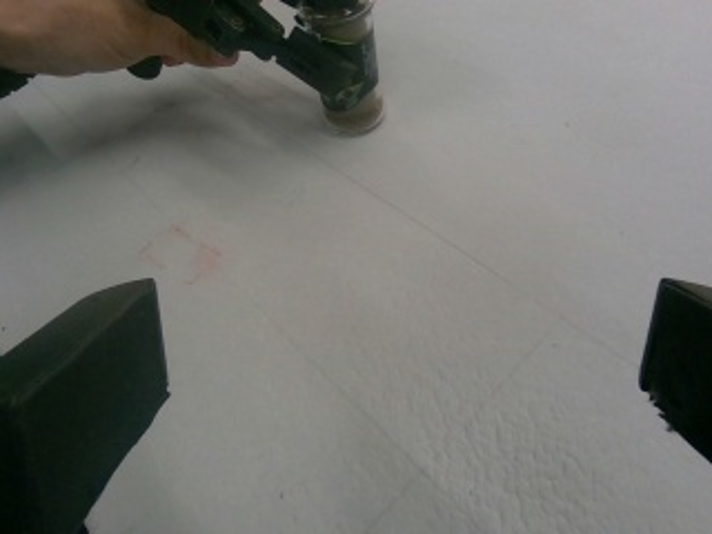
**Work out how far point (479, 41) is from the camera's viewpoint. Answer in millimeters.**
approx. 351 mm

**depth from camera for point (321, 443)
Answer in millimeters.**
approx. 197 mm

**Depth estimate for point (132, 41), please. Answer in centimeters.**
approx. 25.9 cm

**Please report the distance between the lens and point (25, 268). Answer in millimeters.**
approx. 275 mm

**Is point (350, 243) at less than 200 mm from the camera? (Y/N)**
N

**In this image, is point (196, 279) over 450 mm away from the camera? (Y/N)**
N

